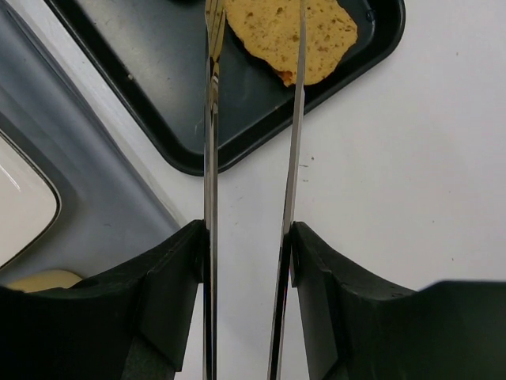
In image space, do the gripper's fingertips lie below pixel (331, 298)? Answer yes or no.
no

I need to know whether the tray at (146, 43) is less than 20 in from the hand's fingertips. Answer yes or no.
yes

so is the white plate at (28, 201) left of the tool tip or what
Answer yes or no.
yes

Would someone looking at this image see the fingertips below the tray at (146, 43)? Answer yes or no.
yes

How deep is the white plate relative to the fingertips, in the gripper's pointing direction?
approx. 2.0 in

